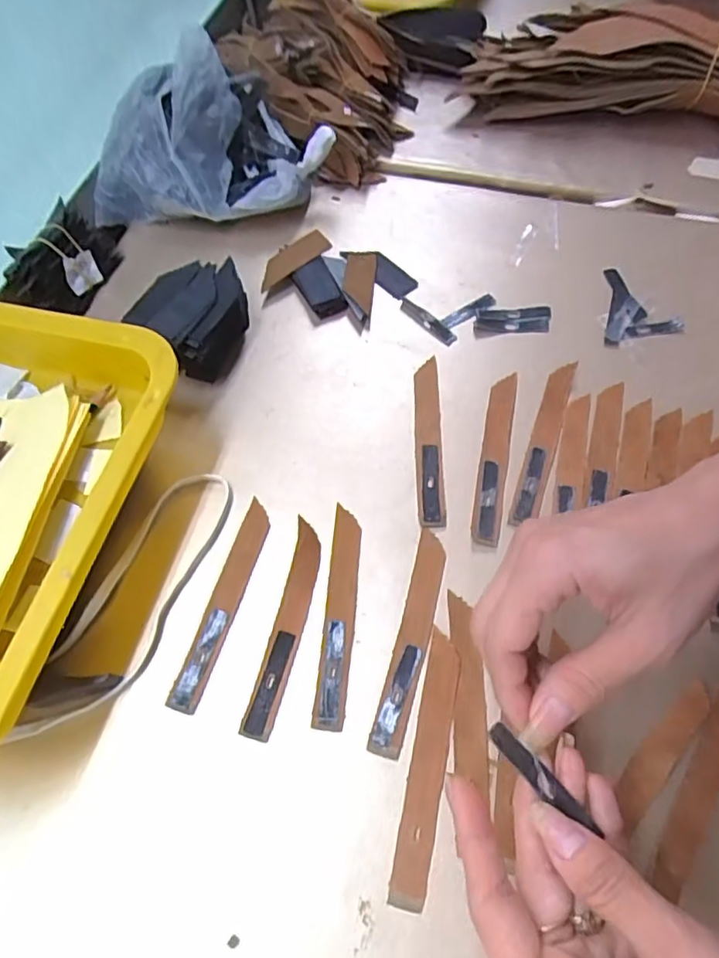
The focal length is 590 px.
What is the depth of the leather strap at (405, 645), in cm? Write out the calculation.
Edge pixels: (438, 538), (382, 756)
Actual size ~ 12.2 cm
Size in the image = sqrt((438 - 382)**2 + (756 - 538)**2) = 225 px
Depth = focal length * actual size / size in the image = 590 * 12.2 / 225 = 32.0 cm
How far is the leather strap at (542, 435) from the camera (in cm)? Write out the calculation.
Edge pixels: (566, 365), (520, 524)
Actual size ~ 10.4 cm
Size in the image = sqrt((566 - 520)**2 + (524 - 365)**2) = 166 px
Depth = focal length * actual size / size in the image = 590 * 10.4 / 166 = 37.0 cm
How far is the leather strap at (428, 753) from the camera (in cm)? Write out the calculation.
Edge pixels: (448, 639), (403, 909)
Actual size ~ 13.6 cm
Size in the image = sqrt((448 - 403)**2 + (909 - 639)**2) = 274 px
Depth = focal length * actual size / size in the image = 590 * 13.6 / 274 = 29.3 cm
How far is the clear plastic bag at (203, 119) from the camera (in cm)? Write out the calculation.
Edge pixels: (104, 140), (335, 140)
Actual size ~ 18.1 cm
Size in the image = 335 - 104 = 231 px
Depth = focal length * actual size / size in the image = 590 * 18.1 / 231 = 46.2 cm
